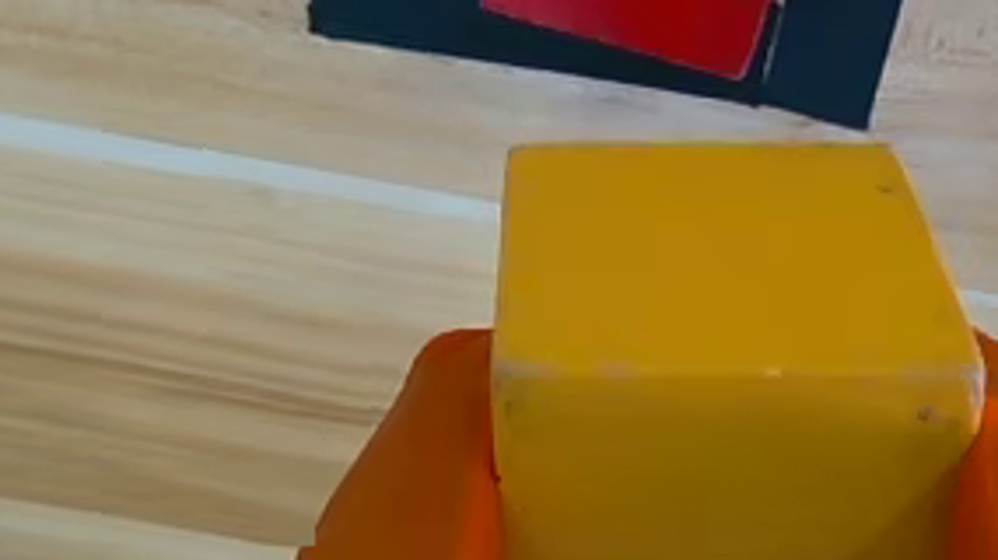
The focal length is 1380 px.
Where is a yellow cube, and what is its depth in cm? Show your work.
Location: (740, 379)
Endpoints: (495, 421), (978, 421)
Size in pixels = 978 − 495 = 483 px
Real size ≈ 4.1 cm
Depth = focal length × real size ÷ size in pixels = 1380 × 4.1 ÷ 483 = 11.7 cm
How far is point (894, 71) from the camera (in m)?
0.243
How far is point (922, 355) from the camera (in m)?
0.118
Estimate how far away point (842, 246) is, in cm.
12.8
